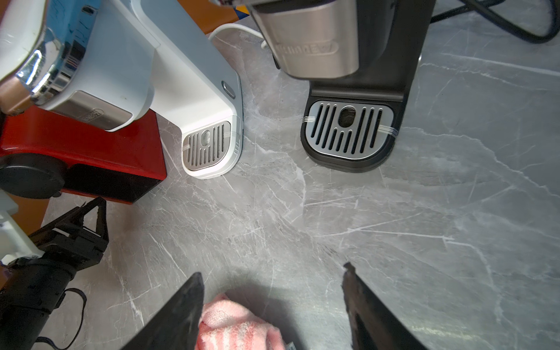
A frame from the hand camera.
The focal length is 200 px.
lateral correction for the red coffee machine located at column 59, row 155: left
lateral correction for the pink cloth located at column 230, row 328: left
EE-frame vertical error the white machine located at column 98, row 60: up by 9.2 cm
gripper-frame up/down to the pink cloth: down by 15.4 cm
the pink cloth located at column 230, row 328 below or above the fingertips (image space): below
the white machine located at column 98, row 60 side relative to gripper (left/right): left
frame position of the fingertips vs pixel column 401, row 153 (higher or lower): lower
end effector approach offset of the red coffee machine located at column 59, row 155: 17.3 cm
